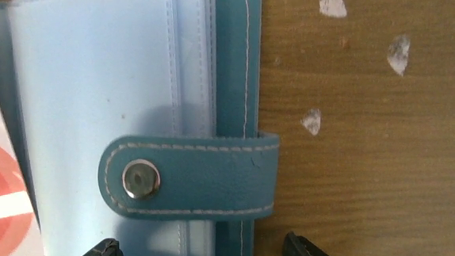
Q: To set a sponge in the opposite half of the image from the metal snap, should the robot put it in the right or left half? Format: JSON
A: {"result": "right"}
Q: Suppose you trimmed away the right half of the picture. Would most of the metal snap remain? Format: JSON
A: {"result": "yes"}
